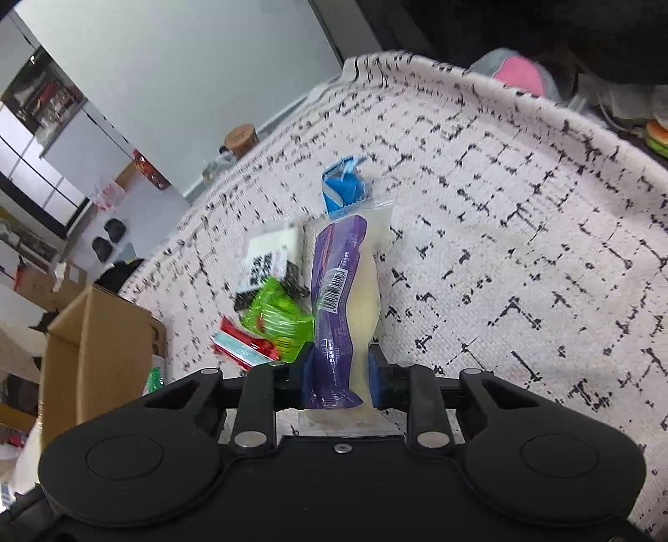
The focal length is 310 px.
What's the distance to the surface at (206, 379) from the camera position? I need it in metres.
0.082 metres
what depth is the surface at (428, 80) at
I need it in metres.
0.255 metres
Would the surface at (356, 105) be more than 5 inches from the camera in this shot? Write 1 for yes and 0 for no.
1
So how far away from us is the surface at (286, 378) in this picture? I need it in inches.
3.8 inches
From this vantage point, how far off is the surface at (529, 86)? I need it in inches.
7.7 inches
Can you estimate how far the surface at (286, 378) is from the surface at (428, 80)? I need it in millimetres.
293 millimetres
